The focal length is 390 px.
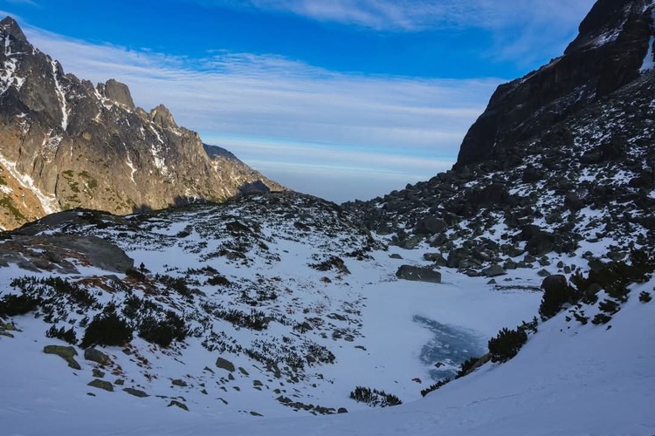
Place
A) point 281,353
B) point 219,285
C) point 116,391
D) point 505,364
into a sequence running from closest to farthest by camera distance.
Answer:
point 116,391, point 505,364, point 281,353, point 219,285

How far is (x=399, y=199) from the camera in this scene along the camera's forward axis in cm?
6650

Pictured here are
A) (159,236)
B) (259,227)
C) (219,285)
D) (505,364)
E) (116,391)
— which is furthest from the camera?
(259,227)

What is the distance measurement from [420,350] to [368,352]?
273cm

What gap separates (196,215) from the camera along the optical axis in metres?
43.8

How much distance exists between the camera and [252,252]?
2973cm

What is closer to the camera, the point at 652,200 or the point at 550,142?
the point at 652,200

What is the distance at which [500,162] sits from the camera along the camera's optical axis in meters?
62.9

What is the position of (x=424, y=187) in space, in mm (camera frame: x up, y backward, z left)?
(5316, -67938, -17028)

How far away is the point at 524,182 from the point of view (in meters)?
51.2

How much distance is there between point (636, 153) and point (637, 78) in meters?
28.2

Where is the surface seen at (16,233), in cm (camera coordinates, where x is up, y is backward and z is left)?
(-111, -2805, 2268)

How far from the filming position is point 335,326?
18.9 metres

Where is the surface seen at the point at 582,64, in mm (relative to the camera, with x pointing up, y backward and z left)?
(30354, -76250, -50590)

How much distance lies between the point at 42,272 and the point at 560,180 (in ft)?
170

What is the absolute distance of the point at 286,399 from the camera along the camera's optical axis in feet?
30.4

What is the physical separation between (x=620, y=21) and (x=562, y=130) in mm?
38159

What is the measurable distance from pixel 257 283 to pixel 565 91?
8262 cm

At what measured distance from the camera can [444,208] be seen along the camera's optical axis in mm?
52188

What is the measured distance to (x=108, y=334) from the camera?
7.87 metres

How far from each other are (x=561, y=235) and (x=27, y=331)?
3861 cm

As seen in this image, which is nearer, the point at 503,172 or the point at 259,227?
the point at 259,227
